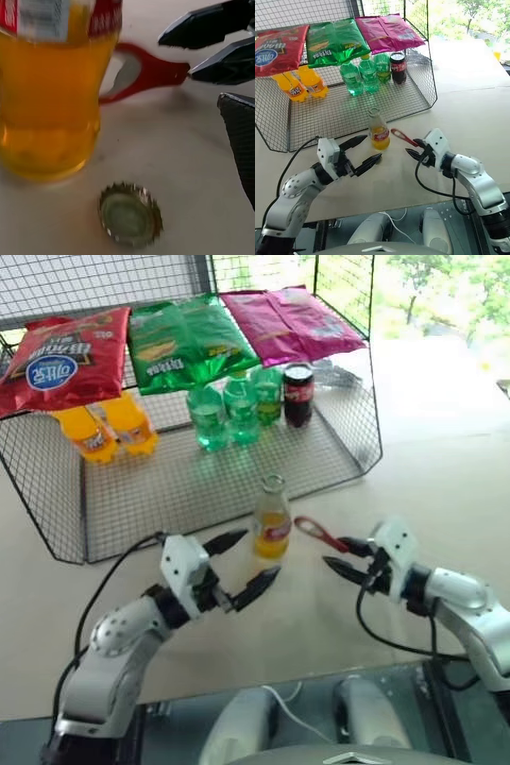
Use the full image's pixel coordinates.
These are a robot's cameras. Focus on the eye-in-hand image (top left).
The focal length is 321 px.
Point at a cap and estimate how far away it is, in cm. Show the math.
Pixel: (129, 214)
Opposite edges: (100, 221), (159, 209)
Span in the image = sqrt((159 - 100)**2 + (221 - 209)**2) = 60 px
True span ~ 2.8 cm
Depth = focal length * true span / span in the image = 321 * 2.8 / 60 = 15.0 cm
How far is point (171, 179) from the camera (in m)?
0.163
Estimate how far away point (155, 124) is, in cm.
19.6
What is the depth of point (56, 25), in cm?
11.9
